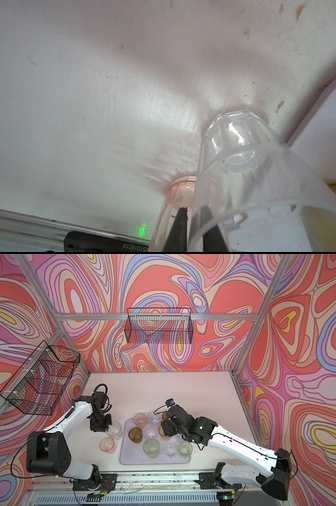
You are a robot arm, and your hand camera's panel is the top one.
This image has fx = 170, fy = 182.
what is the distance from camera to pixel (70,193) minus the distance to pixel (181,147)
Answer: I'd say 58 mm.
Find the depth of pixel (126,22).
Answer: Its depth is about 120 mm.
Measure pixel (48,60) to pixel (126,22), straight line.
Answer: Approximately 69 mm.
For this photo, is pixel (75,147) or pixel (29,249) closer to the camera?
Answer: Pixel (75,147).
From this vantage point, how far off is pixel (68,72)?
Answer: Its depth is about 146 mm.
Please give distance of pixel (68,72) from pixel (181,147).
Answer: ~109 mm
Checking: how far is pixel (48,60) from my camera right now?
Answer: The depth is 144 mm.
